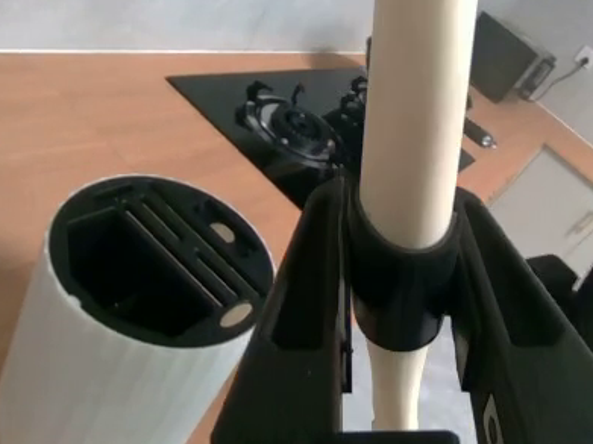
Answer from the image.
**hey which is further back, the black gas hob located at (272, 115) or the point at (525, 21)**
the point at (525, 21)

**how far is it the point at (178, 209) to the black gas hob located at (272, 115)**
58.1 cm

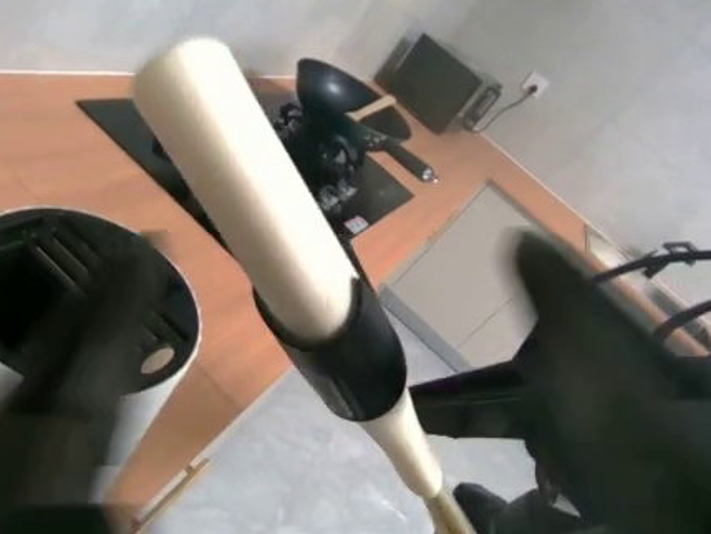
**hey which is further back, the point at (607, 208) or the point at (48, 281)**
the point at (607, 208)

**how far is it the point at (48, 281) to the point at (270, 15)**
95.9 cm

